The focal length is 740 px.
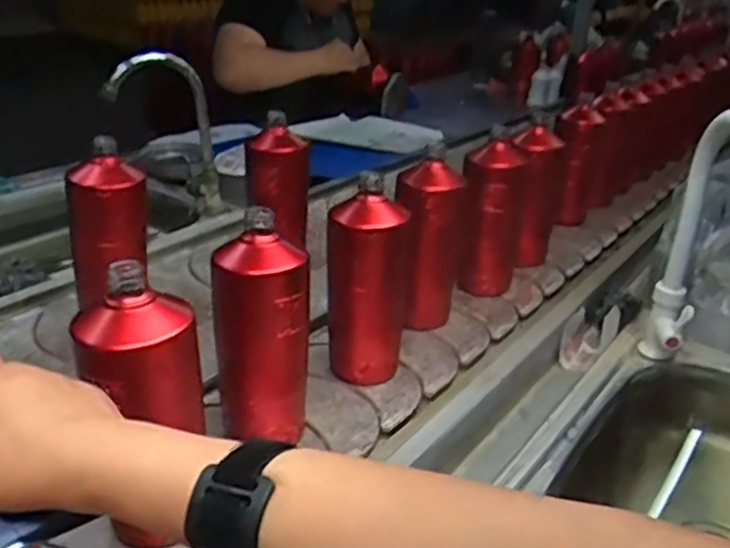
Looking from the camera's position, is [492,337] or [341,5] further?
[341,5]

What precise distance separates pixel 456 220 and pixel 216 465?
2.006 feet

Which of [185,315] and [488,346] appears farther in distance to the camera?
[488,346]

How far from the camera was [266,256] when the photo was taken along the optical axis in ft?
1.99

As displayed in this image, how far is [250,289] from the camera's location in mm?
599

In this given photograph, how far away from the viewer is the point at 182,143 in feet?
4.72

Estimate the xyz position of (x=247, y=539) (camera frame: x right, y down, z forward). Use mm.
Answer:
(-49, 111, 307)

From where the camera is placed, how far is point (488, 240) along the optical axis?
973mm

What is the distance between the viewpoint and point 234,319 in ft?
2.03

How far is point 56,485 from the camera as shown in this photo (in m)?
0.35

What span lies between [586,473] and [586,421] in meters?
0.11

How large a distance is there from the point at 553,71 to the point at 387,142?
0.57 metres

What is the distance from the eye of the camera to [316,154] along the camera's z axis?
63.00 inches

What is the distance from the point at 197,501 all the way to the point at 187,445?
0.126ft

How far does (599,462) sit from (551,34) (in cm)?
157.5

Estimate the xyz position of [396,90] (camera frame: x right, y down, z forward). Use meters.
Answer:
(0.074, -0.426, 1.712)

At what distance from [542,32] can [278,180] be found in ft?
4.90

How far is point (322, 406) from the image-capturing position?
28.72 inches

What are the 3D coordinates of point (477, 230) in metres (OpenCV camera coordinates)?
(0.144, -0.056, 0.945)

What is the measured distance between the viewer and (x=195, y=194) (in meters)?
1.28

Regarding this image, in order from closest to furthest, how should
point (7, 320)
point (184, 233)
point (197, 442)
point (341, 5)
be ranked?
point (197, 442) < point (7, 320) < point (184, 233) < point (341, 5)

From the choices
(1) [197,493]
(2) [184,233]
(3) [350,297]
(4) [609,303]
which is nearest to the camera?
(1) [197,493]

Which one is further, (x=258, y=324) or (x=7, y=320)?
(x=7, y=320)
